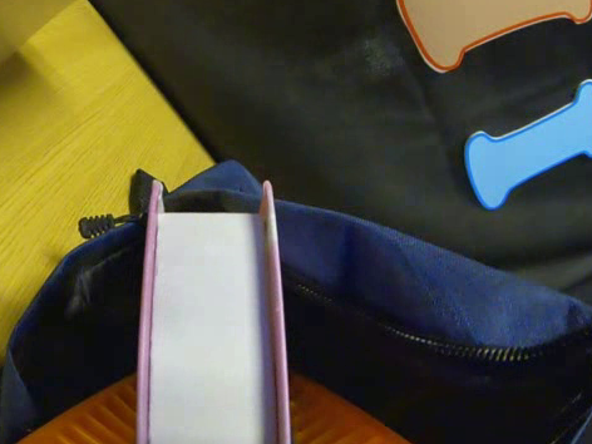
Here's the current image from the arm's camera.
larger camera distance the pink-edged book at (210, 396) or the spot at pixel (52, 112) ... spot at pixel (52, 112)
distance from camera to the spot at pixel (366, 440) (inches) ... 3.5
lens-to-spot at pixel (435, 227) distance (inches) ... 21.2
